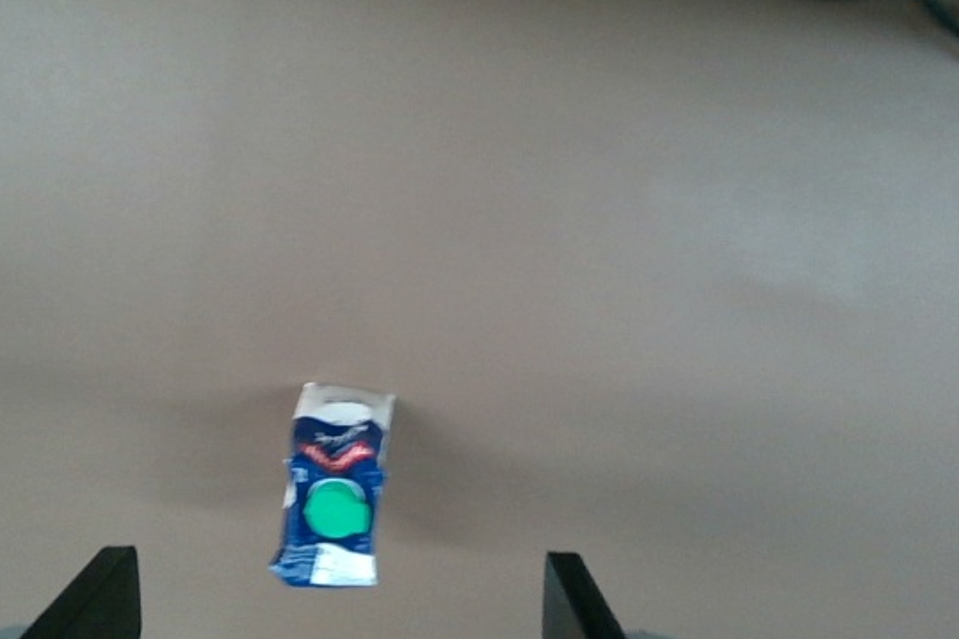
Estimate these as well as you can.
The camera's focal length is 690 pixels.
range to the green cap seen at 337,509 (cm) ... 40.0
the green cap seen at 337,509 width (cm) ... 3.8
